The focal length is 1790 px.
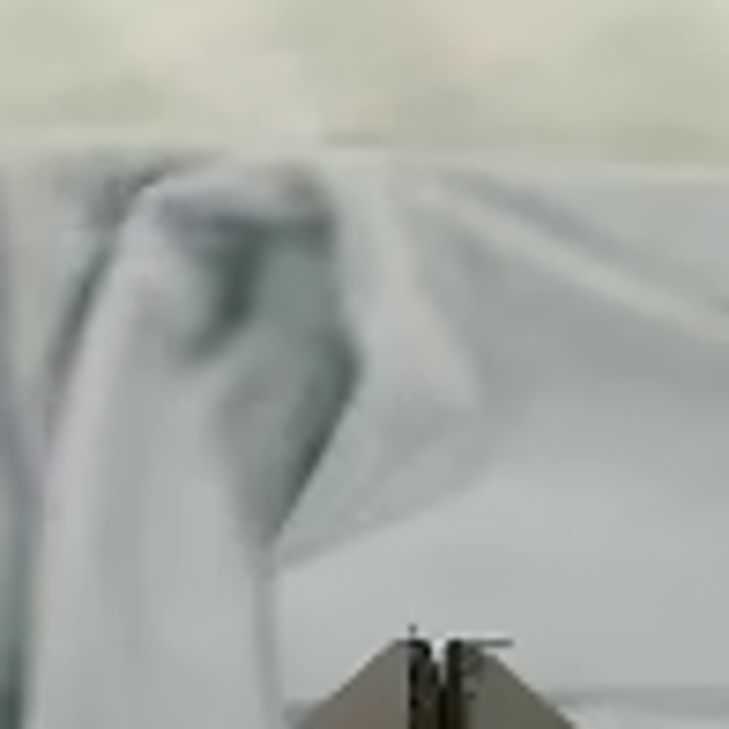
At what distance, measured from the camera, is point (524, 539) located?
46.9 cm

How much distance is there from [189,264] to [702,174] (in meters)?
0.14

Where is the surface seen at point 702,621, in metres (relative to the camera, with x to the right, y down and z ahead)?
(0.093, 0.070, 0.483)

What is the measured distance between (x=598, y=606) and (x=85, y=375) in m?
0.15

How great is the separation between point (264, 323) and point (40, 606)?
8.8 cm

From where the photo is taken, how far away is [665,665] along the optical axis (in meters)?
0.48

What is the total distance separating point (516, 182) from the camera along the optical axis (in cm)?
47.3

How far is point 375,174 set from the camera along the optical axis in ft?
1.51

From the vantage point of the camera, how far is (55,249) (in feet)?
1.43

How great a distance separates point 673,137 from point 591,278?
4.7 centimetres

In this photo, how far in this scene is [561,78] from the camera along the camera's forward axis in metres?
0.48

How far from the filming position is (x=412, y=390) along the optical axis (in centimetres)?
46.2

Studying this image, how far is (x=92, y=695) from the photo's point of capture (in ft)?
1.42

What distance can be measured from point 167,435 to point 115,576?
37 millimetres

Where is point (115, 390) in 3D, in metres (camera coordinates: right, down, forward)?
(-0.060, 0.006, 0.439)

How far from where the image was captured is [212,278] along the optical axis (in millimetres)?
447

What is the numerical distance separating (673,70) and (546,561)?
0.455ft

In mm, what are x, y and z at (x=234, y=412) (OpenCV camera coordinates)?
(-32, 12, 447)
